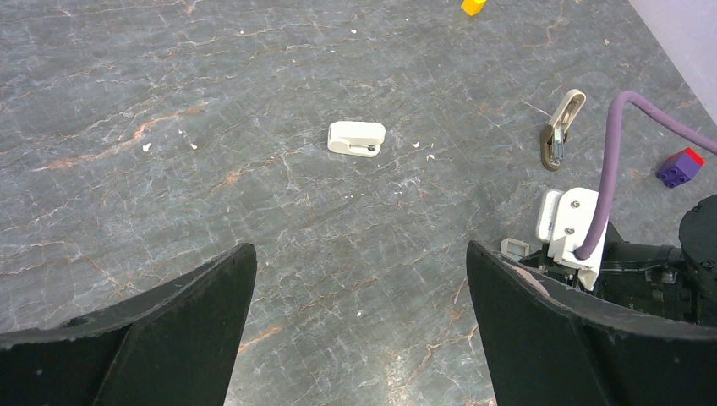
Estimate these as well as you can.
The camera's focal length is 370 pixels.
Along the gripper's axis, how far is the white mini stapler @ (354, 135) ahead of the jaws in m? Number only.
0.249
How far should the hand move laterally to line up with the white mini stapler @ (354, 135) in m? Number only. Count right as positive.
-0.007
